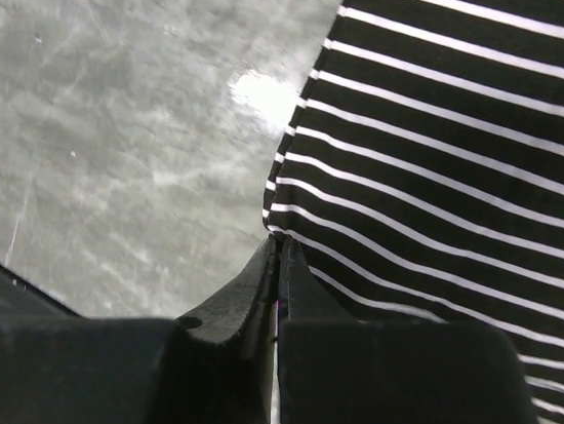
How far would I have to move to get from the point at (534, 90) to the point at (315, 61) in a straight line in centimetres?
Roughly 6.5 cm.
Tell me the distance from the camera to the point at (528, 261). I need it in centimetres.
Roughly 12.9 cm.
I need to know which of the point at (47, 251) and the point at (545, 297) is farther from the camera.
The point at (47, 251).
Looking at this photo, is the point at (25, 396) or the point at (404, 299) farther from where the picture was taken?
The point at (404, 299).
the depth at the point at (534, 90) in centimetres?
Roughly 11.0 cm.
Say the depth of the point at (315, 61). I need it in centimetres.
Roughly 12.7 cm.
